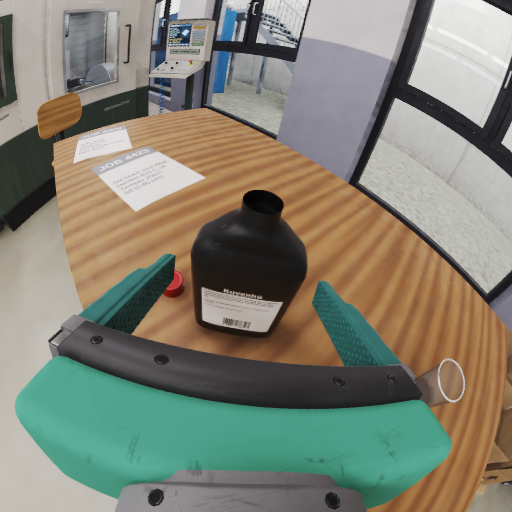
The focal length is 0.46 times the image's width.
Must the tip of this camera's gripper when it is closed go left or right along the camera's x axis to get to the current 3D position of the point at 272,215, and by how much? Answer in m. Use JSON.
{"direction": "right", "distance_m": 0.022}

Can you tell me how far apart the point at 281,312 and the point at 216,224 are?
12.7 centimetres

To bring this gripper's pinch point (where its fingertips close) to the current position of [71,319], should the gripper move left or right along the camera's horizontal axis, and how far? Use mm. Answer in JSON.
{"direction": "left", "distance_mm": 72}

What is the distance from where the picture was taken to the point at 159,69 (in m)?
1.832

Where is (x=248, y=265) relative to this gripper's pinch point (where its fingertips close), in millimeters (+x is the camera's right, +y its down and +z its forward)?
(2, -13, 1)

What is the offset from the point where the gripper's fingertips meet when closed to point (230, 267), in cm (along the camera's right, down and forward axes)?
(-1.4, -1.2, 0.4)

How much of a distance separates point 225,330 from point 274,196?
0.198 metres

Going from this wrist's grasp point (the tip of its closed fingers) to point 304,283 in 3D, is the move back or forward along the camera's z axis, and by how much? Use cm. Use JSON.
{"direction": "forward", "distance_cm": 20.4}

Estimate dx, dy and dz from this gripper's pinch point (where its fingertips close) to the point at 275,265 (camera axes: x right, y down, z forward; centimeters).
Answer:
(2.6, -1.3, 0.1)

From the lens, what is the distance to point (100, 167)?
55.7 cm

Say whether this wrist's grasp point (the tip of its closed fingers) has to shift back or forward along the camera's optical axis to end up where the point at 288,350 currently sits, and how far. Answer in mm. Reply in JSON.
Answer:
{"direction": "forward", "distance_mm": 116}

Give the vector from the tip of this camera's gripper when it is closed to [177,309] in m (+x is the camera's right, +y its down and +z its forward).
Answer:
(-0.109, 0.058, 0.127)

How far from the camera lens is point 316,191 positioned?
0.639 metres

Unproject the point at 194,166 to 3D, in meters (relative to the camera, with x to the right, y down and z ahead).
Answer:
(-0.173, -0.252, 0.618)

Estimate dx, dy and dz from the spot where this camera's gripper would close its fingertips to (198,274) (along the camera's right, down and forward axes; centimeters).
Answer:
(-4.8, -0.4, 2.1)

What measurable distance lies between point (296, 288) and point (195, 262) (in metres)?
0.102

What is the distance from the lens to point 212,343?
1.018ft

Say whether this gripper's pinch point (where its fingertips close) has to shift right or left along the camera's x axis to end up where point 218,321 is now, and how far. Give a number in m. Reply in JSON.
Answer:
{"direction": "left", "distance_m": 0.039}

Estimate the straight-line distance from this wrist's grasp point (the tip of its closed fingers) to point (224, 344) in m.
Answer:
0.151

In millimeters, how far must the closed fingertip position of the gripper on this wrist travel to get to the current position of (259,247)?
33
